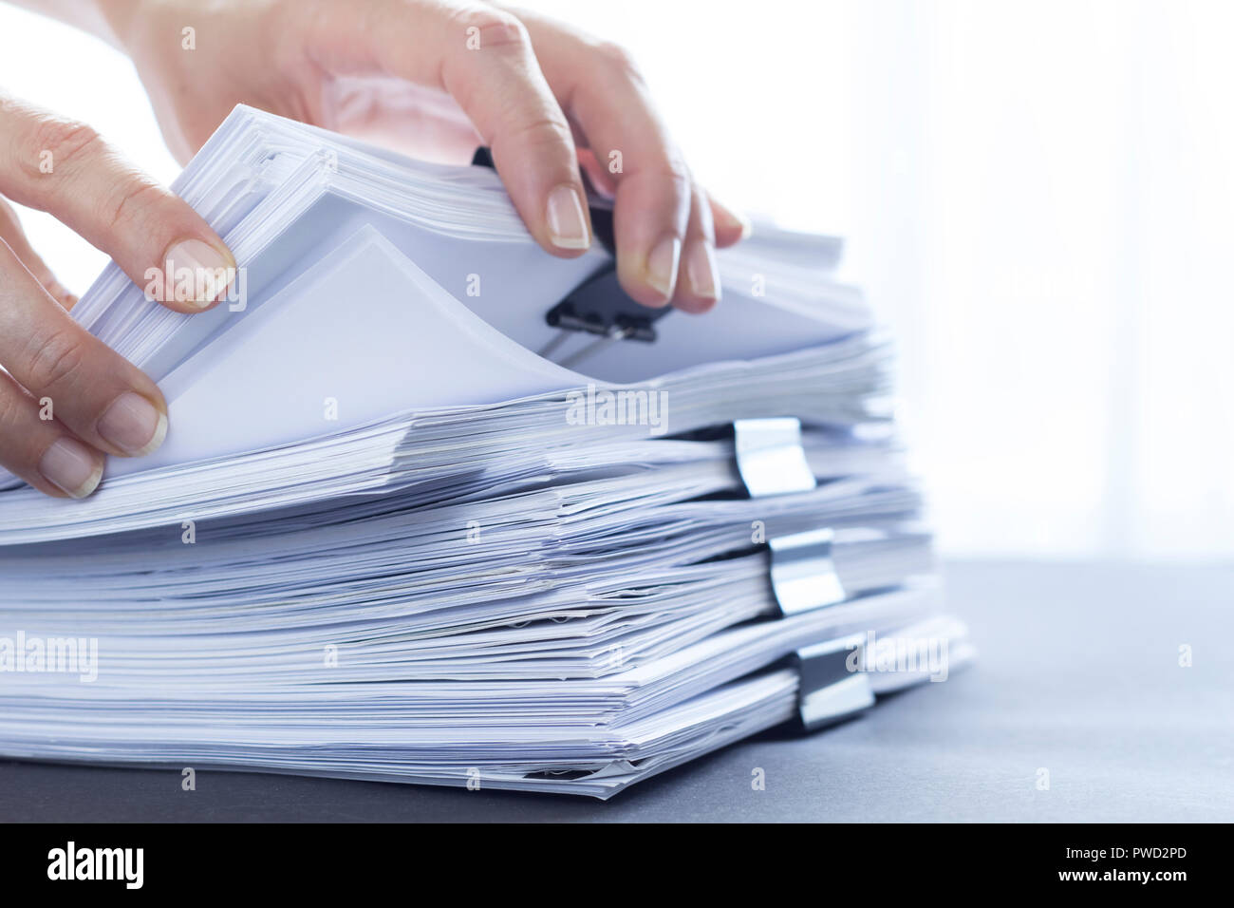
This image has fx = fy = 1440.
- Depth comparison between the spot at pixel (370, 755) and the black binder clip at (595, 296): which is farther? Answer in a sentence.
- Looking at the spot at pixel (370, 755) and the black binder clip at (595, 296), the one further back is the black binder clip at (595, 296).
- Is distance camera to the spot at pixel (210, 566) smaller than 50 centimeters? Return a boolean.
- True
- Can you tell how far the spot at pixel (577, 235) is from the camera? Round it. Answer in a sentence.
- The camera sees the spot at pixel (577, 235) at a depth of 27 centimeters.
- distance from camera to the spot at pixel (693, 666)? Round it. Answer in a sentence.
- Measured from the camera, the spot at pixel (693, 666) is 25 centimeters away.
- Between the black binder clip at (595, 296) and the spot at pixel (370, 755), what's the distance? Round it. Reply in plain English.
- Straight-line distance, the black binder clip at (595, 296) to the spot at pixel (370, 755): 10 centimeters.
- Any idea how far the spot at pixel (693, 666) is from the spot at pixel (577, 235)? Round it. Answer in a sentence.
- The direct distance between the spot at pixel (693, 666) and the spot at pixel (577, 235) works out to 8 centimeters.
